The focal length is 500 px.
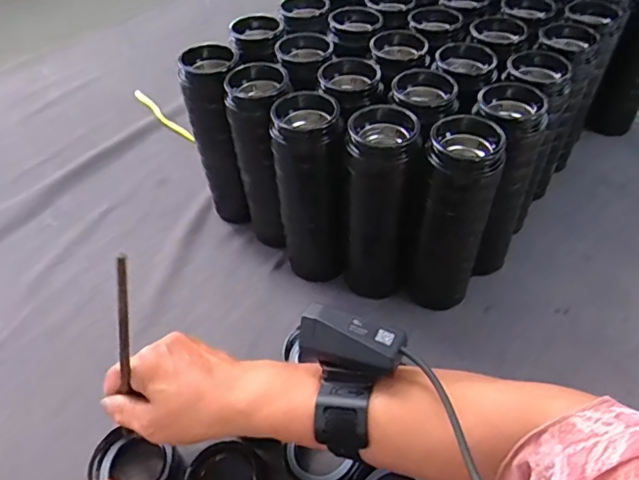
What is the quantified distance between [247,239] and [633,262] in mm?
452

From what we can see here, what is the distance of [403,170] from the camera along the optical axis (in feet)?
1.428

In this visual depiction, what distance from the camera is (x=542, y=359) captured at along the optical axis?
0.483 m

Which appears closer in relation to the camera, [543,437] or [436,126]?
[543,437]

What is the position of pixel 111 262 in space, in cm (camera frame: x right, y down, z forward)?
(-23.7, 2.6, 58.1)

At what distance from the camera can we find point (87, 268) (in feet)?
1.920

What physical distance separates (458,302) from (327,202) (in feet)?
0.601

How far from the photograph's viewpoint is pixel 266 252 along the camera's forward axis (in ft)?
1.963

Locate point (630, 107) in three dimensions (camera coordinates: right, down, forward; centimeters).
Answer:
(40.3, -17.1, 62.2)

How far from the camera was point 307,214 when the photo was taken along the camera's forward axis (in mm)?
501

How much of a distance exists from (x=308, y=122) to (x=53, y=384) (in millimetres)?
360

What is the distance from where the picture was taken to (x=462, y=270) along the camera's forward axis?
0.510 m

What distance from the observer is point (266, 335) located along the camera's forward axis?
52.8cm

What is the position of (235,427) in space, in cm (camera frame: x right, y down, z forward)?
(-5.8, 12.9, 34.5)

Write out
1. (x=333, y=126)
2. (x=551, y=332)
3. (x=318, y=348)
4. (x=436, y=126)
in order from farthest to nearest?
(x=551, y=332) → (x=333, y=126) → (x=436, y=126) → (x=318, y=348)

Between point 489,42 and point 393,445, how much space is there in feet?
1.366

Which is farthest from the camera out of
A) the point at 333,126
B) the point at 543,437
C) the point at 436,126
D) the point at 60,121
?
the point at 60,121

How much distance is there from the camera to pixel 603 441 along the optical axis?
26.1cm

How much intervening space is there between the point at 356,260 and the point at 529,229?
0.222 m

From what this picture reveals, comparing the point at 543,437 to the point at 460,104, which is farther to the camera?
the point at 460,104

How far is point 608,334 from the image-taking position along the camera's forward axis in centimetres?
48.0

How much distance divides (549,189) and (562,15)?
205 mm

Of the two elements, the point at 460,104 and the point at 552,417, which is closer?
the point at 552,417
